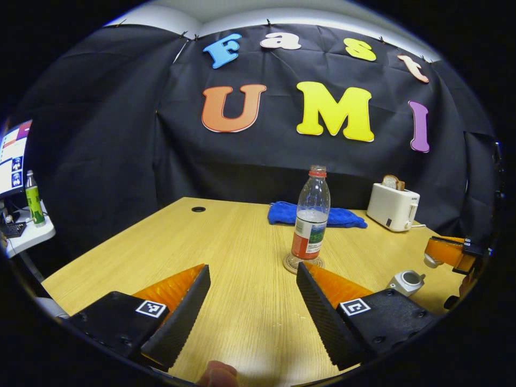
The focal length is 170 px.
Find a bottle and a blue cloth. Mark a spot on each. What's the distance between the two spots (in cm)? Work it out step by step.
Bottle: at (315, 198), depth ~ 27.6 cm
Blue cloth: at (281, 210), depth ~ 61.5 cm
Offset across the image ~ 5.1 cm
Depth offset = 61.5 - 27.6 = 33.9 cm
Total distance = sqrt(offset across the image**2 + depth offset**2) = sqrt(5.1**2 + 33.9**2) = 34.3 cm
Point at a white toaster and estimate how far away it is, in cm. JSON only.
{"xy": [392, 210], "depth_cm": 46.1}
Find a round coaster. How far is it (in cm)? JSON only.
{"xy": [291, 259], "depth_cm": 31.9}
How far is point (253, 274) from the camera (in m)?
0.292
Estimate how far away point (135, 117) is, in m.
0.564
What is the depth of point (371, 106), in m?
0.562
